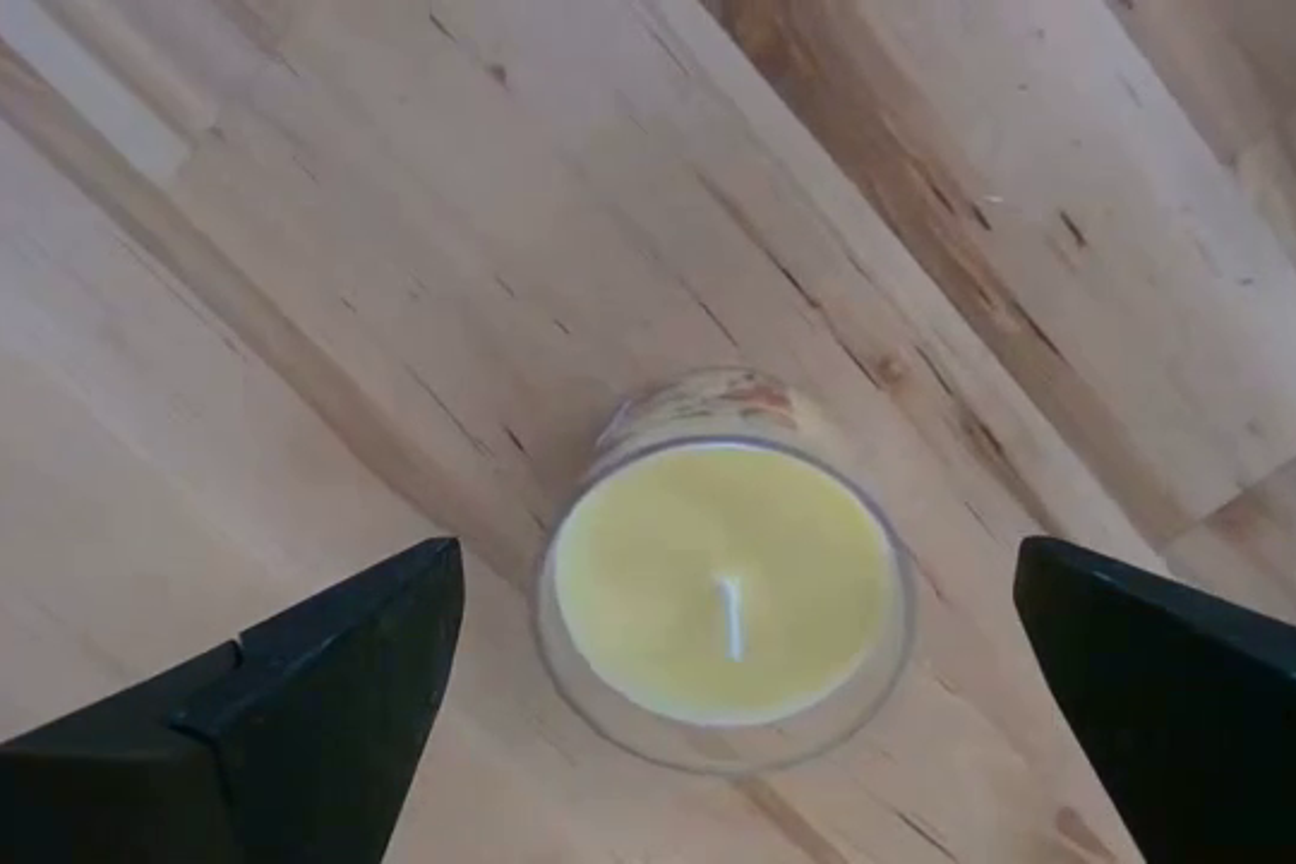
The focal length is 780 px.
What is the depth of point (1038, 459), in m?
0.139
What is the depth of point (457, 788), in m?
0.170
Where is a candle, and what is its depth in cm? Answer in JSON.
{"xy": [723, 601], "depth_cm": 10.9}
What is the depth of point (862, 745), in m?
0.159
